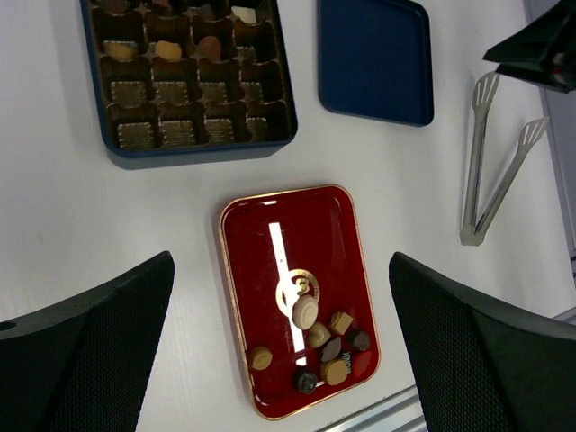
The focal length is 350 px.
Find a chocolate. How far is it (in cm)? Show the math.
Location: (316, 343)
Edge pixels: (309, 343), (325, 327)
Size in pixels = √((325 − 309)² + (343 − 327)²) = 23 px
Physical size ≈ 2.6 cm
Depth = focal length × physical size ÷ size in pixels = 350 × 2.6 ÷ 23 = 39.6 cm
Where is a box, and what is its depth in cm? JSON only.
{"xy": [193, 151], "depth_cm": 32.1}
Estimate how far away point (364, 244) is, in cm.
45.4
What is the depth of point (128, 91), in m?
0.347
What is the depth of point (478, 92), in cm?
55.8
